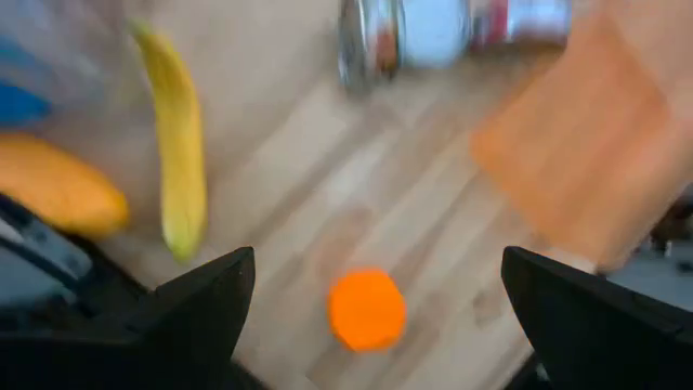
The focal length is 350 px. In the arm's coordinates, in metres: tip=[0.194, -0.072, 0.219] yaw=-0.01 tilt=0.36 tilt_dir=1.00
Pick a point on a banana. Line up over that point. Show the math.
Banana: pixel (177, 106)
Where the gripper would land: (312, 207)
Offset right in the image ≈ -0.114 m
Offset up in the image ≈ 0.086 m
Image right, in the arm's axes = (cos(yaw), sin(yaw)) = (cos(-0.01), sin(-0.01)) = (1.000, -0.010)
Image up, in the arm's axes = (-sin(yaw), cos(yaw)) = (0.010, 1.000)
Move = offset right × image right + offset up × image up = -0.114 × (1.000, -0.010) + 0.086 × (0.010, 1.000) = (-0.113, 0.087) m
Target = tip + move = (0.194, -0.072) + (-0.113, 0.087) = (0.081, 0.015) m
Length of the move = √((-0.113)² + 0.087²) = 0.143 m
Lined up already (within 0.02 m)? 0.143 ≥ 0.02, so no
